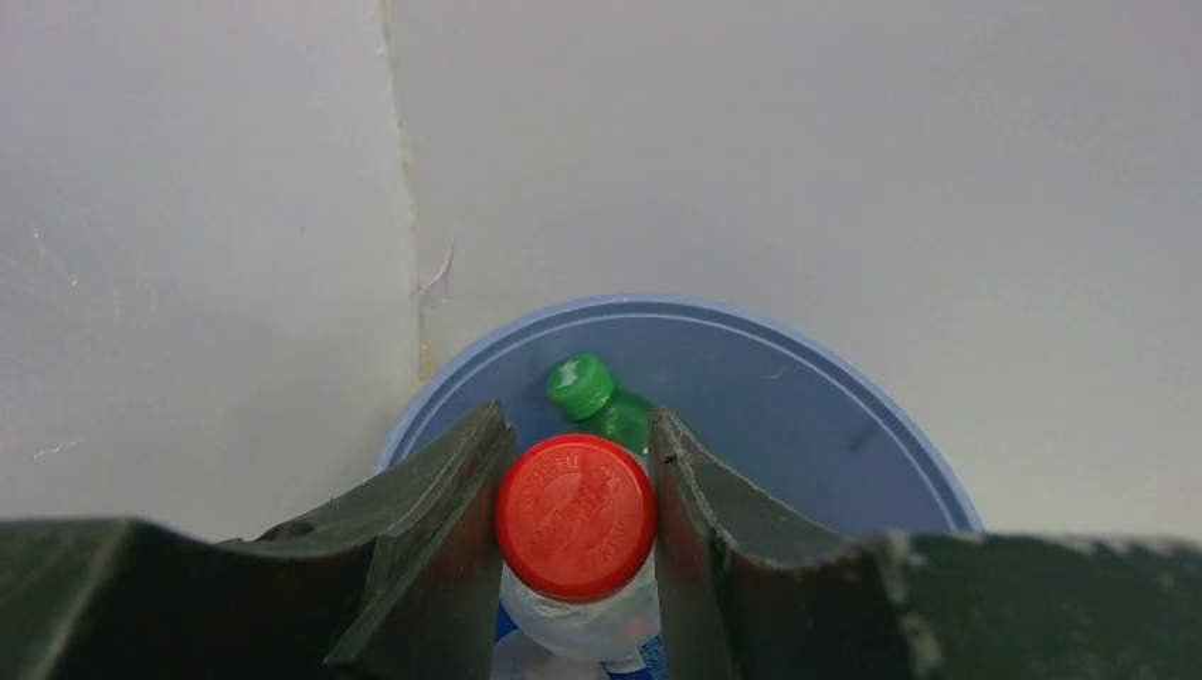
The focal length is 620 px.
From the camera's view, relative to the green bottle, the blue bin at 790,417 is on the right.
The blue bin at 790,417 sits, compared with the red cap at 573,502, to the right in the photo.
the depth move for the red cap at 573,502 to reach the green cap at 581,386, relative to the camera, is farther
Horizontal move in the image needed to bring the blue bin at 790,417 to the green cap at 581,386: left.
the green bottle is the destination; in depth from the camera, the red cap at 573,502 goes farther
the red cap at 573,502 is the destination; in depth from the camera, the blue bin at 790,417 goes closer
